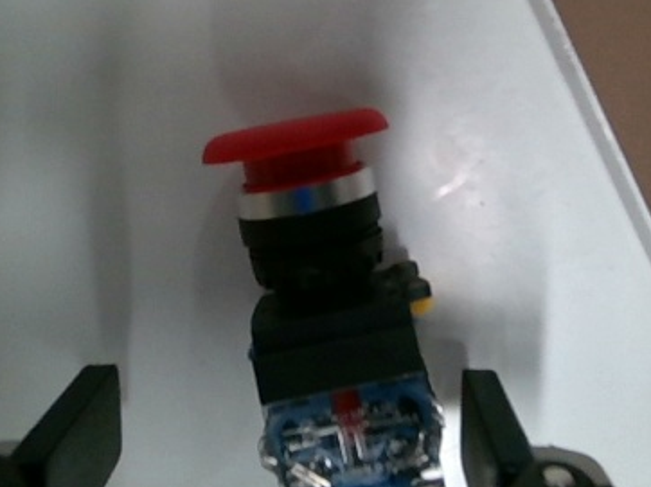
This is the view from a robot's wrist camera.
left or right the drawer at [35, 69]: Left
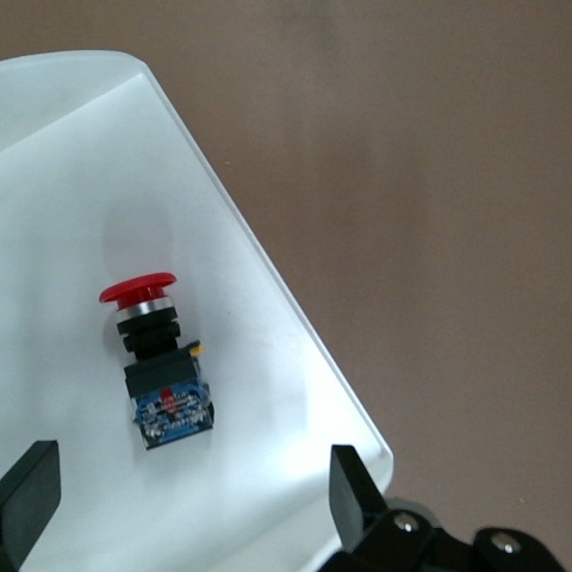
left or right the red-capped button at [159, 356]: Left
